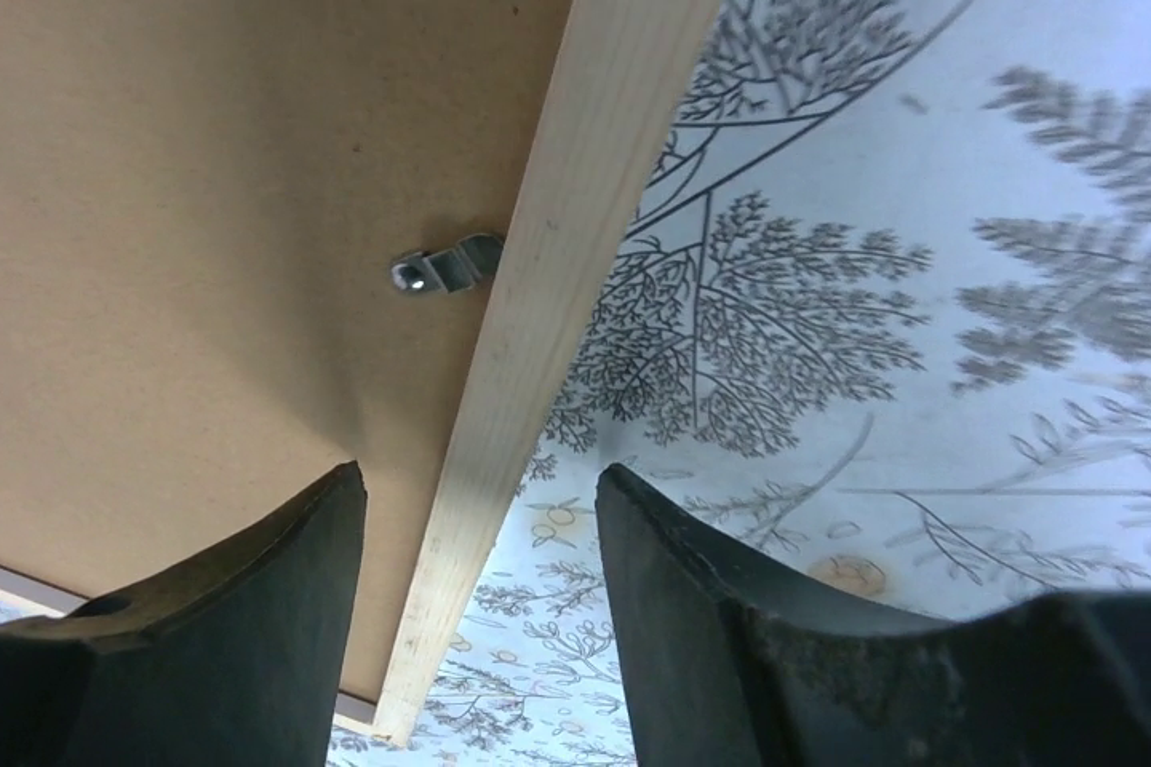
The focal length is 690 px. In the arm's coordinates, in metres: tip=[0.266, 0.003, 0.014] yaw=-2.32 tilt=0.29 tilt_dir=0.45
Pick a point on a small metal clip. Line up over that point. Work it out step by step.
Small metal clip: at (450, 270)
Going straight down, the gripper lands at: (480, 472)
Gap right in the picture ≈ -0.005 m
Gap up in the picture ≈ 0.050 m
Picture right, in the arm's axes = (cos(yaw), sin(yaw)) = (cos(-2.32), sin(-2.32)) = (-0.681, -0.732)
Picture up, in the arm's axes = (-sin(yaw), cos(yaw)) = (0.732, -0.681)
Move = gap right × picture right + gap up × picture up = -0.005 × (-0.681, -0.732) + 0.050 × (0.732, -0.681) = (0.040, -0.030) m
Target = tip + move = (0.266, 0.003) + (0.040, -0.030) = (0.306, -0.027) m
Distance to move = √(0.040² + (-0.030)²) = 0.050 m
Lined up before the move (within 0.02 m)? 0.050 ≥ 0.02, so no
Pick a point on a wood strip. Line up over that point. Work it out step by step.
Wood strip: at (629, 40)
Going straight down, the gripper lands at: (480, 472)
Gap right in the picture ≈ 0.020 m
Gap up in the picture ≈ 0.088 m
Picture right, in the arm's axes = (cos(yaw), sin(yaw)) = (cos(-2.32), sin(-2.32)) = (-0.681, -0.732)
Picture up, in the arm's axes = (-sin(yaw), cos(yaw)) = (0.732, -0.681)
Move = gap right × picture right + gap up × picture up = 0.020 × (-0.681, -0.732) + 0.088 × (0.732, -0.681) = (0.051, -0.075) m
Target = tip + move = (0.266, 0.003) + (0.051, -0.075) = (0.317, -0.072) m
Distance to move = √(0.051² + (-0.075)²) = 0.091 m
Lined up before the move (within 0.02 m)? 0.091 ≥ 0.02, so no
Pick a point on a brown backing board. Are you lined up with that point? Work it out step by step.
Brown backing board: at (120, 184)
Going straight down, the gripper lands at: (480, 472)
Gap right in the picture ≈ -0.065 m
Gap up in the picture ≈ 0.060 m
Picture right, in the arm's axes = (cos(yaw), sin(yaw)) = (cos(-2.32), sin(-2.32)) = (-0.681, -0.732)
Picture up, in the arm's axes = (-sin(yaw), cos(yaw)) = (0.732, -0.681)
Move = gap right × picture right + gap up × picture up = -0.065 × (-0.681, -0.732) + 0.060 × (0.732, -0.681) = (0.088, 0.007) m
Target = tip + move = (0.266, 0.003) + (0.088, 0.007) = (0.354, 0.010) m
Distance to move = √(0.088² + 0.007²) = 0.088 m
Lined up (within 0.02 m)? 0.088 ≥ 0.02, so no
